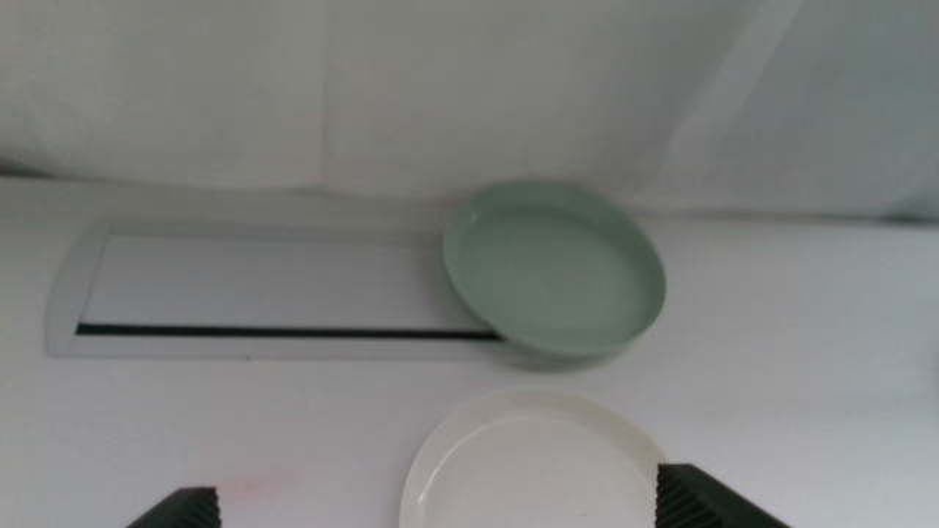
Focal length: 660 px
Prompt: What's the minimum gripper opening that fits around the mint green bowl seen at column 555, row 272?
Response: about 0.184 m

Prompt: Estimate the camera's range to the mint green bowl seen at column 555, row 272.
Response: about 0.567 m

